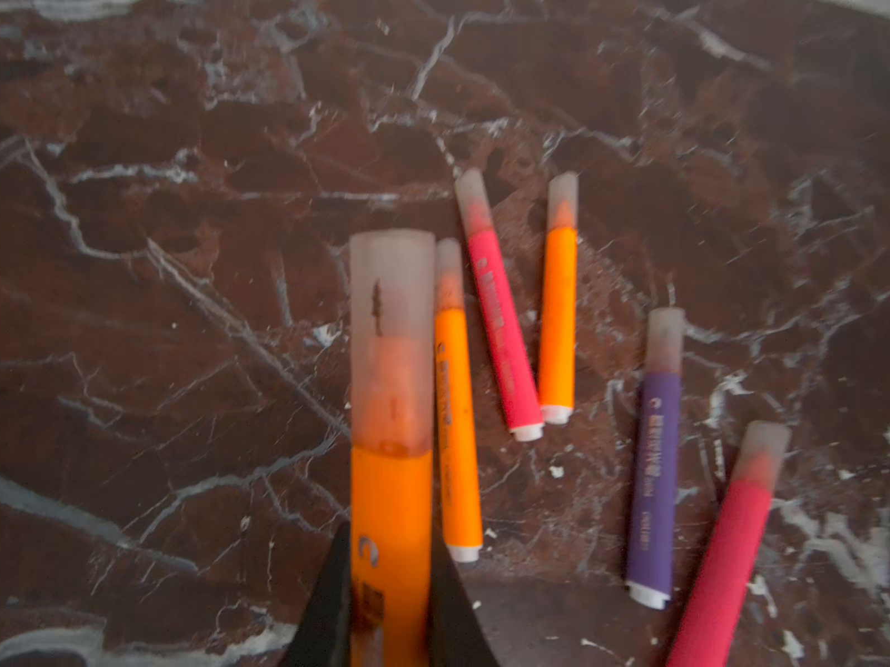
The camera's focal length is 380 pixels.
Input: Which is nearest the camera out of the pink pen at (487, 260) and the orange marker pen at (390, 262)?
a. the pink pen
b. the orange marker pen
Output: b
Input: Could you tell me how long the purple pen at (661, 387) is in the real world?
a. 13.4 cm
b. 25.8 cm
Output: a
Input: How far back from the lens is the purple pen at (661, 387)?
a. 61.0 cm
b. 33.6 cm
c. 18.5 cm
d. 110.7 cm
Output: c
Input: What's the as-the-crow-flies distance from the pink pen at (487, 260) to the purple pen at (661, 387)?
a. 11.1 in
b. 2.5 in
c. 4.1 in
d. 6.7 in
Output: c
